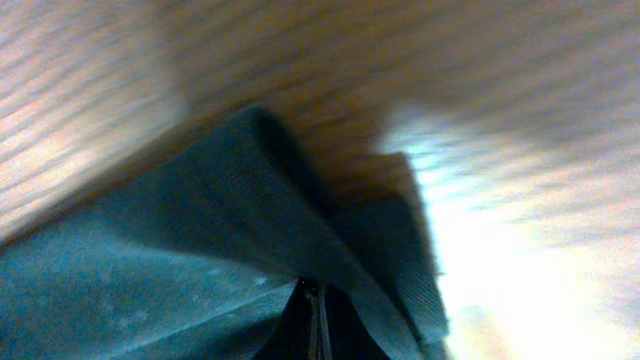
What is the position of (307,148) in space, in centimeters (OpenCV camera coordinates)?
(-0.2, -0.7, 7.7)

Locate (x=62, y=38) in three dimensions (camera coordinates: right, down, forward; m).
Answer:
(-0.052, -0.029, 0.066)

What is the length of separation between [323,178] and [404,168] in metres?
0.020

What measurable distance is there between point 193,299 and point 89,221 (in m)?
0.038

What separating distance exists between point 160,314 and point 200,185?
53 millimetres

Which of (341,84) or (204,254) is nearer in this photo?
(341,84)

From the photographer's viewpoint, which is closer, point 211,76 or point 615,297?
point 211,76

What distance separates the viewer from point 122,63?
68mm

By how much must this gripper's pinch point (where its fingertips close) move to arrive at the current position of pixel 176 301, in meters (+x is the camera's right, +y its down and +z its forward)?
(-0.044, 0.004, 0.007)

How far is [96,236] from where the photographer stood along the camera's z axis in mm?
93

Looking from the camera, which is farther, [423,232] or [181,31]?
[423,232]

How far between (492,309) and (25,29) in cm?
14.4

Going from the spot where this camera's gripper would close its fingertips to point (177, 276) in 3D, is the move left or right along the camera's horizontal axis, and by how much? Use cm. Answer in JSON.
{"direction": "left", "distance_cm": 4.2}

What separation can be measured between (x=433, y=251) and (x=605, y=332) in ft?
0.240

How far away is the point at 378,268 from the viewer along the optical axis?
0.308ft

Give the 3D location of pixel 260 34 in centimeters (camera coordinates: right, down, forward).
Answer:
(-1.1, -2.8, 6.3)

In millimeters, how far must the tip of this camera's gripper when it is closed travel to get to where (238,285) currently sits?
24

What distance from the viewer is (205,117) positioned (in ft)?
0.242

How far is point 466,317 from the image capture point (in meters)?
0.109

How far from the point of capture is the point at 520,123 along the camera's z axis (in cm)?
7.0

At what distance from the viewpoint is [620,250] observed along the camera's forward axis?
0.290 ft

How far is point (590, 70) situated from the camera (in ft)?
0.207

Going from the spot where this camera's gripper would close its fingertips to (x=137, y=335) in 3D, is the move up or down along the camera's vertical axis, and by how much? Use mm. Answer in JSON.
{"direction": "down", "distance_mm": 19}

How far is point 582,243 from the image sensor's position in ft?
0.288
